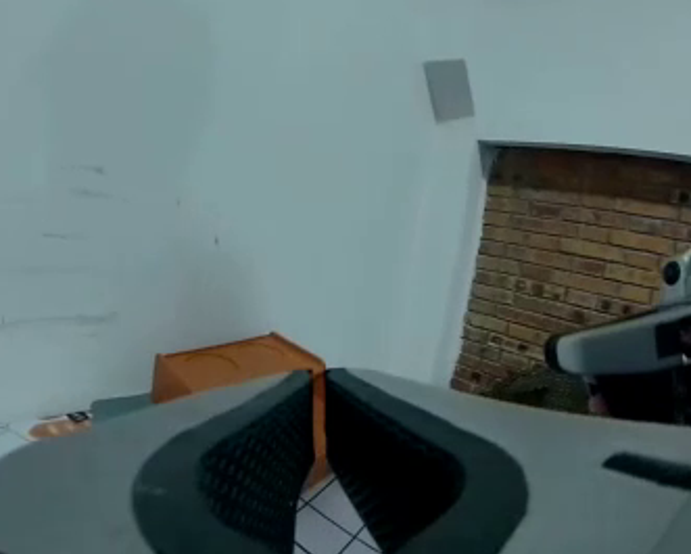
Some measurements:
<question>closer to camera: pixel 533,208 or pixel 378,132?
(a) pixel 533,208 (b) pixel 378,132</question>
<answer>(b) pixel 378,132</answer>
<question>camera to pixel 61,419 distance pls
(a) 0.180 meters (b) 0.341 meters</question>
<answer>(b) 0.341 meters</answer>
<question>Distance, pixel 378,132 to pixel 516,396?
(a) 2.059 meters (b) 4.141 meters (c) 1.024 meters (d) 8.330 meters</question>
<answer>(c) 1.024 meters</answer>
<question>Tell me by how much pixel 516,396 is farther from the camera than pixel 82,281.
(a) 0.413 meters (b) 0.230 meters (c) 1.330 meters (d) 0.741 meters</question>
<answer>(d) 0.741 meters</answer>
<question>So how far away from us is pixel 485,258 in this picture?
(a) 1.256 meters (b) 0.698 meters</question>
<answer>(a) 1.256 meters</answer>
<question>Is it more than 0.2 meters from the camera to pixel 134,226?
(a) No (b) Yes</question>
<answer>(b) Yes</answer>
